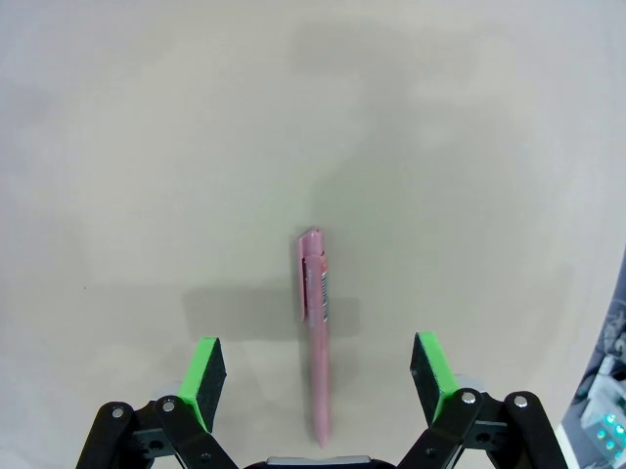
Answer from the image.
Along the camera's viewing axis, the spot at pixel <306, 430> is 198 mm out.
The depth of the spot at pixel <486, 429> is 85 mm.
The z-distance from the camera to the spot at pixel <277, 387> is 184 mm.
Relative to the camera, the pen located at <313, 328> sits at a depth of 167 mm.
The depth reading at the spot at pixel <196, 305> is 164 mm.
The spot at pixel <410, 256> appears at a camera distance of 162 mm.
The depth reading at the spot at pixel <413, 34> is 128 mm.
